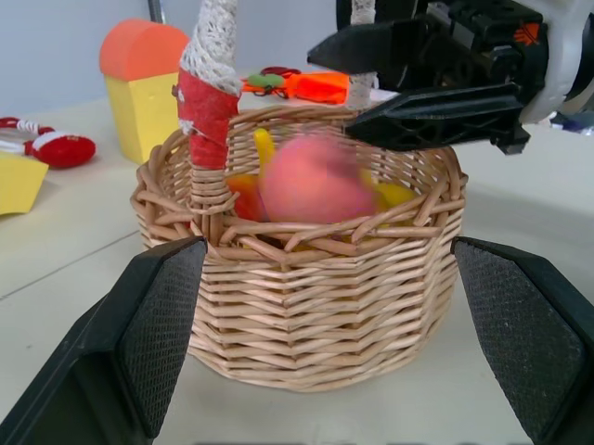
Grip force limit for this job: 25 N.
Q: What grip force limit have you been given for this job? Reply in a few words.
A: 25 N
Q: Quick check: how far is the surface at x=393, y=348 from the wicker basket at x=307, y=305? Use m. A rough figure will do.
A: 0.07
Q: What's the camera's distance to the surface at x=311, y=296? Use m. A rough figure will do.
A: 0.16
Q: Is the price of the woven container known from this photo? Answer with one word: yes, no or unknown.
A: Unknown
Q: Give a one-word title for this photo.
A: Basket
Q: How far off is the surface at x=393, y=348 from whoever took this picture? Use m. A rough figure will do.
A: 0.20
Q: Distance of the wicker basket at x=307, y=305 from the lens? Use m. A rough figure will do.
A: 0.16
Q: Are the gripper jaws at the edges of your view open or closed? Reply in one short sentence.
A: The gripper jaws are open.
